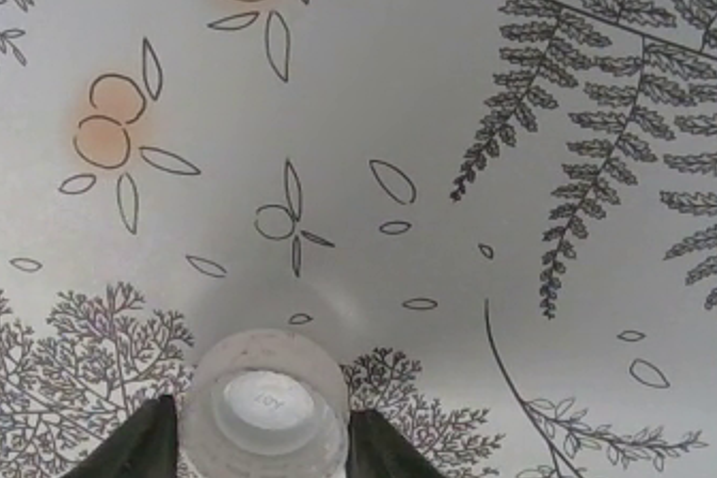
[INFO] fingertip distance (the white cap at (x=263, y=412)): 0.3cm
